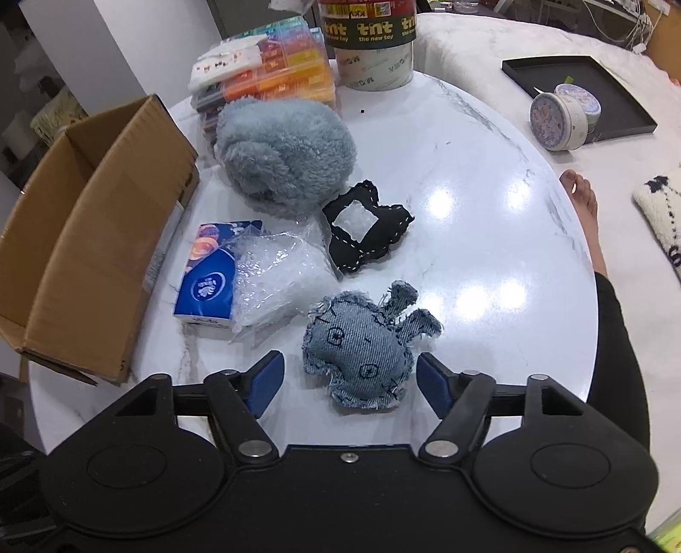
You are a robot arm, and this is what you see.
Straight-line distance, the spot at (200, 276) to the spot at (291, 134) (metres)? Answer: ~0.10 meters
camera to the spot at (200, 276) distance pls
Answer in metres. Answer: ~0.19 meters
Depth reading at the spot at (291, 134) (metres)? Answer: ~0.17 meters
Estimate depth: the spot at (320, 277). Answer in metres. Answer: ~0.17 meters
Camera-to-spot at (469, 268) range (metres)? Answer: ~0.19 meters
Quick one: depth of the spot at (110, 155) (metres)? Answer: ~0.15 meters
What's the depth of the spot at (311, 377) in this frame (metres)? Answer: ~0.18 meters
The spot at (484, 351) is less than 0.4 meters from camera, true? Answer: yep
